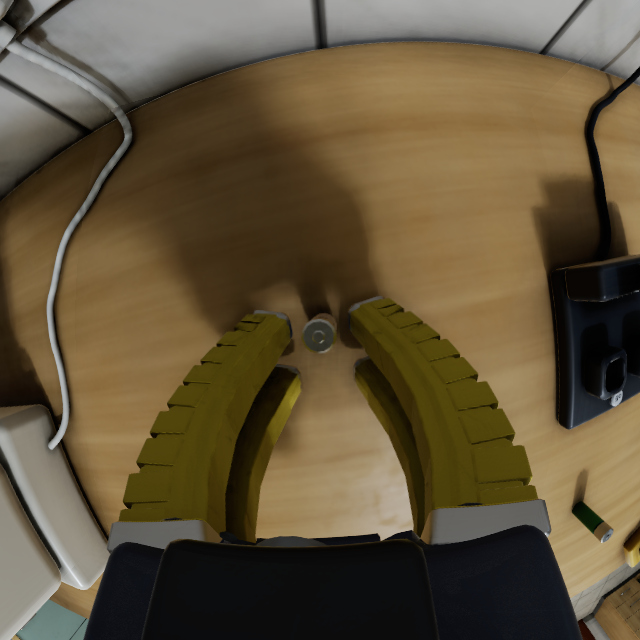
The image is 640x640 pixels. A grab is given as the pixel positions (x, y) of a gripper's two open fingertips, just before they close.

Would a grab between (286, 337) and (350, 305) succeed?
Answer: Yes

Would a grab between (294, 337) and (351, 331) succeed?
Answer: Yes

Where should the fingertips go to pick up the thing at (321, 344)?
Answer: [[288, 314], [354, 345]]

